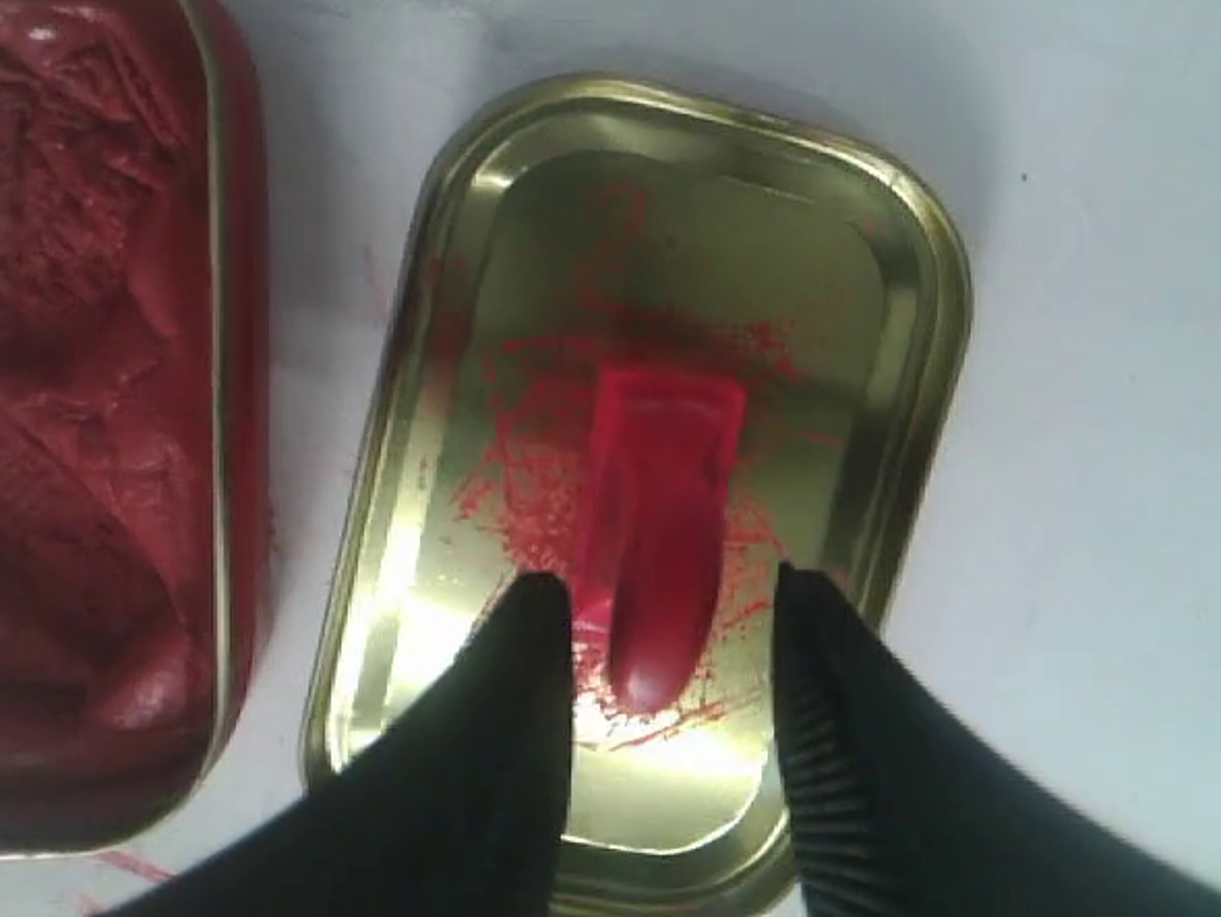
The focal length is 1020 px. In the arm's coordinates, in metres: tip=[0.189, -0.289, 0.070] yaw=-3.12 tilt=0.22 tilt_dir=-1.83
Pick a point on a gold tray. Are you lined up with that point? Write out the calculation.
Gold tray: at (605, 218)
Where the gripper would land: (674, 645)
Offset right in the picture ≈ -0.007 m
Offset up in the picture ≈ 0.049 m
Picture right, in the arm's axes = (cos(yaw), sin(yaw)) = (cos(-3.12), sin(-3.12)) = (-1.000, -0.022)
Picture up, in the arm's axes = (-sin(yaw), cos(yaw)) = (0.022, -1.000)
Move = offset right · picture right + offset up · picture up = -0.007 · (-1.000, -0.022) + 0.049 · (0.022, -1.000) = (0.008, -0.049) m
Target = tip + move = (0.189, -0.289) + (0.008, -0.049) = (0.197, -0.338) m
Length of the move = √(0.008² + (-0.049)²) = 0.050 m
Lined up (within 0.02 m)? 0.050 ≥ 0.02, so no
